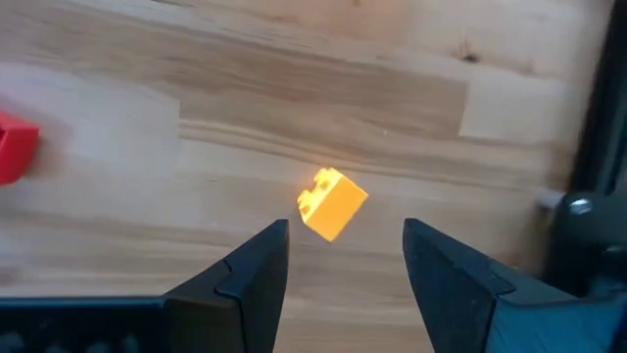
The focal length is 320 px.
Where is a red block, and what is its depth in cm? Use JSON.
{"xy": [18, 131], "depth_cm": 15.3}
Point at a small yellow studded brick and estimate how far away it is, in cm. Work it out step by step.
Position in the image: (329, 204)
Opposite edges: (309, 227), (347, 178)
Span in the image = sqrt((347 - 309)^2 + (227 - 178)^2) = 62 px
True span ≈ 3.2 cm
Depth = focal length * true span / span in the image = 320 * 3.2 / 62 = 16.5 cm
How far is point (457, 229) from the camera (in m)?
0.211
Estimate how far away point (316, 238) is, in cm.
20.0
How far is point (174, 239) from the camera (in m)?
0.189
